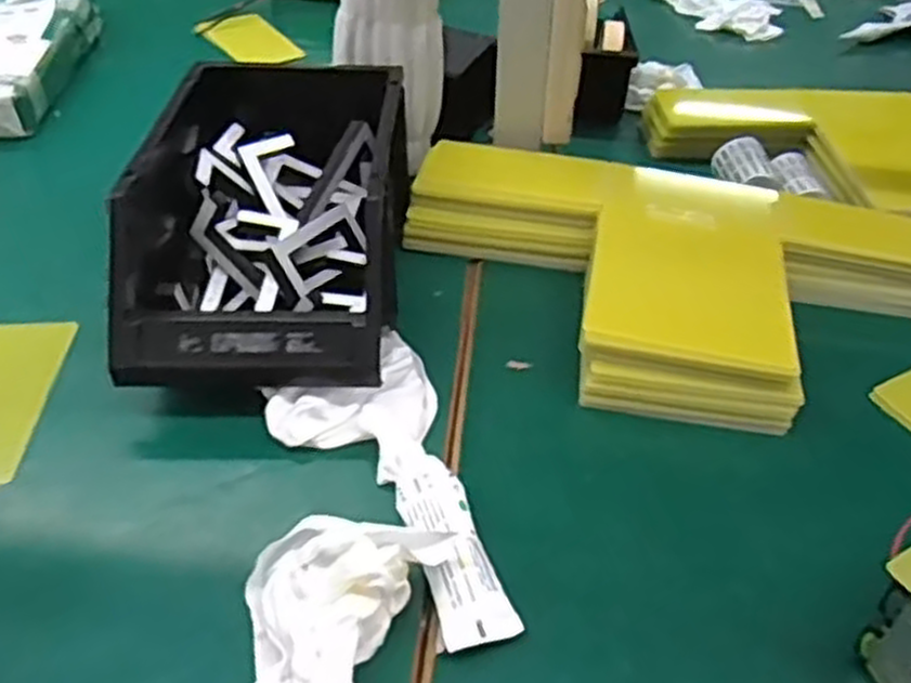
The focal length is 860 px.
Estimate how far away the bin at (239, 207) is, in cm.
60.0
